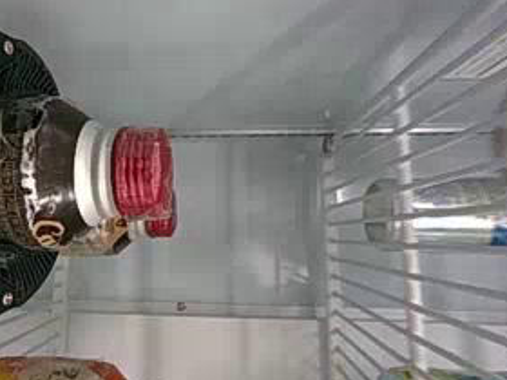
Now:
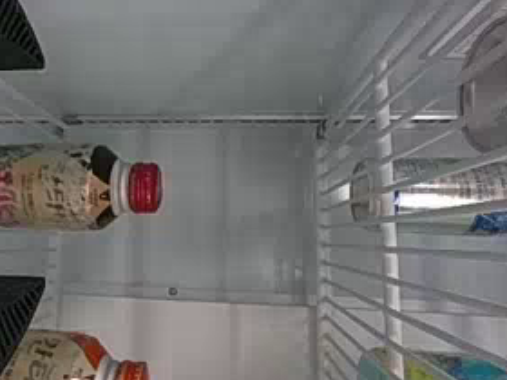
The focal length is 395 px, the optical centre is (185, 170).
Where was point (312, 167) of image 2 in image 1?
[319, 181]
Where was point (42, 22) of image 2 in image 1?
[57, 50]
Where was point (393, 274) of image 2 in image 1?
[417, 301]
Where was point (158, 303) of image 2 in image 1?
[167, 319]
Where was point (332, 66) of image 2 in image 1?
[345, 86]
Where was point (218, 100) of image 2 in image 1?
[226, 117]
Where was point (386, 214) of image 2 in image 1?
[407, 240]
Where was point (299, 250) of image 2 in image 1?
[307, 263]
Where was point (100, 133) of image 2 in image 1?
hidden
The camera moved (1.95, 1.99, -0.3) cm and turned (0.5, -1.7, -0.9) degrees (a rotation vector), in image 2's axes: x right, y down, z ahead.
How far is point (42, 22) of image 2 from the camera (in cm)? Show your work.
In image 1: (57, 50)
Lens distortion: small
With the camera's turn undone = (57, 50) rotated by (-0.5, 1.7, 0.9) degrees = (72, 53)
Shift in y = 53 - 22 = 31 px
Pixels from centre = 53 - 170 = -117 px
Depth = (focal length · move down - pixels from centre · move ahead) / shift = (395 · 1.99 - (-117) · (-0.3)) / 31 = (786.05 - 35.1) / 31 = 750.95 / 31 = 24.2 cm
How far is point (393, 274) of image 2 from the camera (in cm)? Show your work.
In image 1: (417, 301)
Lens distortion: small
With the camera's turn undone = (417, 301) rotated by (-0.5, 1.7, 0.9) degrees = (432, 311)
Shift in x = 432 - 393 = 39 px
Pixels from centre = 432 - 185 = 247 px
Depth = (focal length · move right - pixels from centre · move ahead) / shift = (395 · 1.95 - 247 · (-0.3)) / 39 = (770.25 - (-74.1)) / 39 = 844.35 / 39 = 21.7 cm
